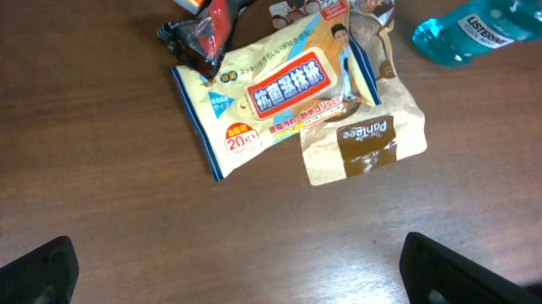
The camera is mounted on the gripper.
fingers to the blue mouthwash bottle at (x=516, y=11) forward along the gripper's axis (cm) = 28
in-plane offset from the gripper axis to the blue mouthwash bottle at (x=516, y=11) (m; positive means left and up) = [-0.28, 0.04]
